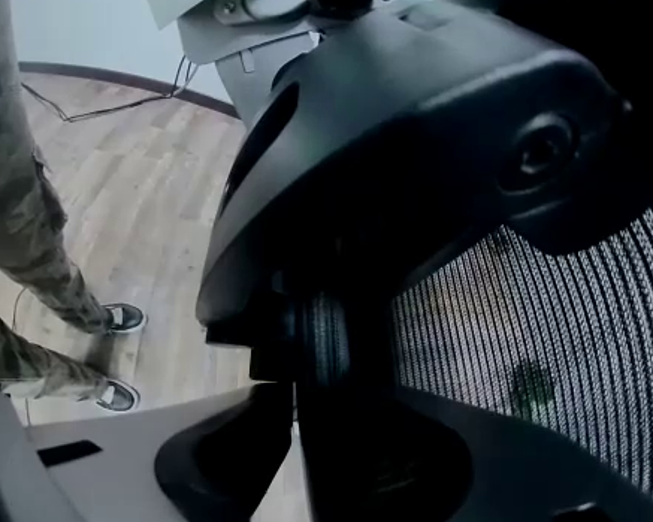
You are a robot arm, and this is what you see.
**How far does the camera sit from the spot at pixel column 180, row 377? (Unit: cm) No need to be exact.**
67 centimeters or so.

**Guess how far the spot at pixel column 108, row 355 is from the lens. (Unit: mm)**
559 millimeters, roughly.

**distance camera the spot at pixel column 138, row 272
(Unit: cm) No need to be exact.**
It's about 73 centimeters away.

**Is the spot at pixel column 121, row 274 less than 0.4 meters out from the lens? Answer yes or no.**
No

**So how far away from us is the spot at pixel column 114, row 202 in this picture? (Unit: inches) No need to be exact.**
Approximately 30 inches.

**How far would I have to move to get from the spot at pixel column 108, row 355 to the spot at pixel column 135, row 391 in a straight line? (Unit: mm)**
Looks like 161 millimeters.

